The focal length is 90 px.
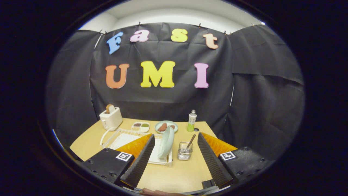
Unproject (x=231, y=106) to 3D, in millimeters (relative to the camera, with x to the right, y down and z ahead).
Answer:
(655, 91, 886)

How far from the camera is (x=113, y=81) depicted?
0.745 m

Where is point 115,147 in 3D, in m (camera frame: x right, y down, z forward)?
(-0.361, 0.320, 0.341)

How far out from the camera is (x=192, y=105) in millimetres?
905

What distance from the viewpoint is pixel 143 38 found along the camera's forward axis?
0.664m

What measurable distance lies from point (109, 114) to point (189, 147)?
0.632 m

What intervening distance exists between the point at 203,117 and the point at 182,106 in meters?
0.295

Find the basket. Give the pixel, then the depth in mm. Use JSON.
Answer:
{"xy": [185, 154], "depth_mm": 342}

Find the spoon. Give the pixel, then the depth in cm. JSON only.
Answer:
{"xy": [189, 142], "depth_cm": 39.6}

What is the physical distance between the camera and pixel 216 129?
99.6 cm

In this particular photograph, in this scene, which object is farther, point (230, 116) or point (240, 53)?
point (230, 116)

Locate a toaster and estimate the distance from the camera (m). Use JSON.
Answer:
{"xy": [110, 118], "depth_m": 0.507}

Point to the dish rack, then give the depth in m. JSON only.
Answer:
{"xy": [128, 137], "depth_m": 0.477}

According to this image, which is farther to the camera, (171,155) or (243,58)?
(243,58)

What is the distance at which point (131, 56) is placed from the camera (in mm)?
714

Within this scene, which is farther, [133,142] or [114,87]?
[114,87]

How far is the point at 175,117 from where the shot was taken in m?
0.923

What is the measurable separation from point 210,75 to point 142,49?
79.6 cm

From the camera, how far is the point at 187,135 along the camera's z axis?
600mm

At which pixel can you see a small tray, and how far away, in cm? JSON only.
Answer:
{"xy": [140, 126], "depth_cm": 66.6}

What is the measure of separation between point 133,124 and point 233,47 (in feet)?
4.824

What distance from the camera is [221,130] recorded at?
3.301 ft

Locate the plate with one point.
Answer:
[166, 142]
